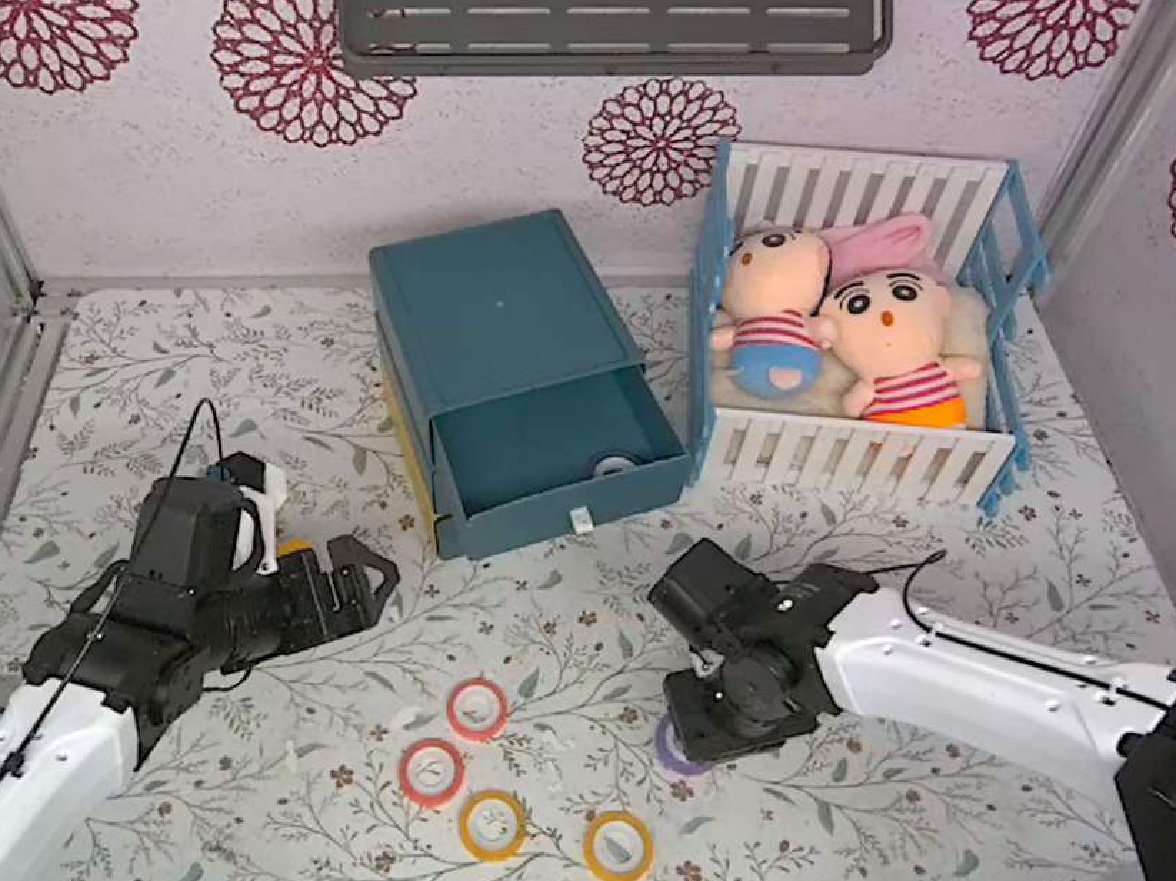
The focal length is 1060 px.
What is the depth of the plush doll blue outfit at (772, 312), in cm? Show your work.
Real size ≈ 17.1 cm
Edge pixels: (764, 397), (779, 227)
Size in the image = √((779 - 764)² + (397 - 227)²) = 171 px
Depth = focal length × real size / size in the image = 1060 × 17.1 / 171 = 106.0 cm
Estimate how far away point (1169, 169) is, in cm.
105.0
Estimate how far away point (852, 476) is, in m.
1.037
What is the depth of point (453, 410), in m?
0.848
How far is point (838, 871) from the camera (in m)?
0.833
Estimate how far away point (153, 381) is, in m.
1.155
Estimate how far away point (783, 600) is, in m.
0.656
